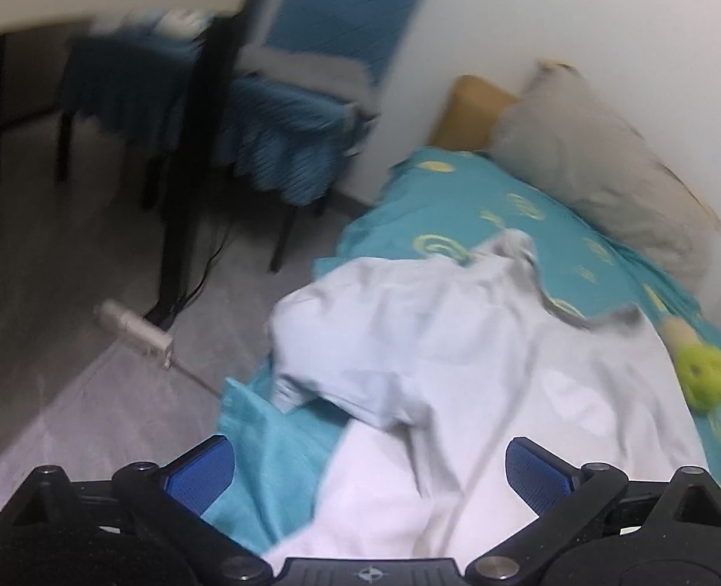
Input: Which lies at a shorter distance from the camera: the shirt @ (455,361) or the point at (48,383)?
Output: The shirt @ (455,361)
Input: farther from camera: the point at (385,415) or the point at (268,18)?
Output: The point at (268,18)
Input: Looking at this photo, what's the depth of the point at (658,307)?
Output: About 0.762m
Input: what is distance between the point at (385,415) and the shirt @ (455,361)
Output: About 0.101m
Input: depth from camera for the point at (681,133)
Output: About 0.928m
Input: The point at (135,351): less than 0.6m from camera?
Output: Nope
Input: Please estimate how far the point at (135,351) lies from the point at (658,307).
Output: About 1.044m
